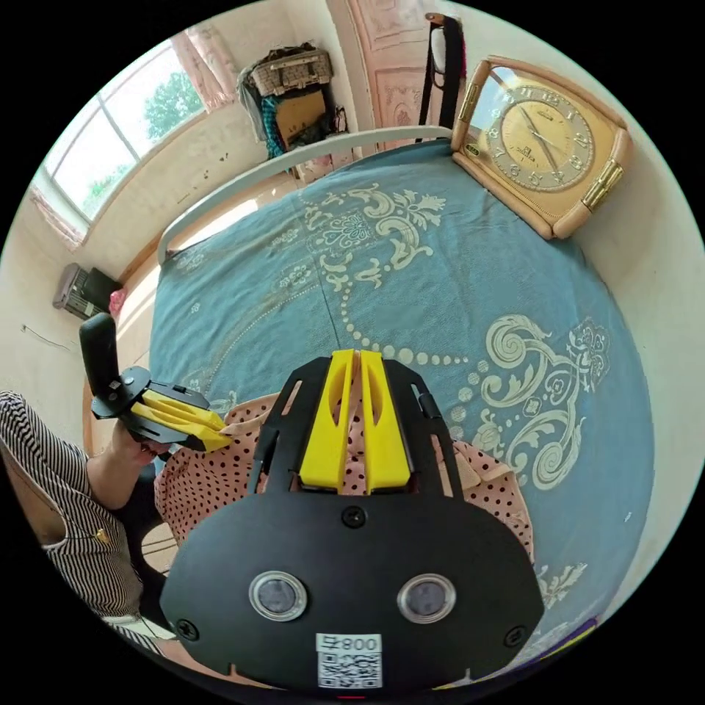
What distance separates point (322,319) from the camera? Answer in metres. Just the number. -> 0.233
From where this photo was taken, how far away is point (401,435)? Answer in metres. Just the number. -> 0.072
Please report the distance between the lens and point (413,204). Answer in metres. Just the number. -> 0.264
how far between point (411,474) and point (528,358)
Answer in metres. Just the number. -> 0.212
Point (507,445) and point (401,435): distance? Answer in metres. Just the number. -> 0.171
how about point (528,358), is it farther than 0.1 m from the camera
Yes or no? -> yes
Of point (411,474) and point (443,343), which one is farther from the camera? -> point (443,343)
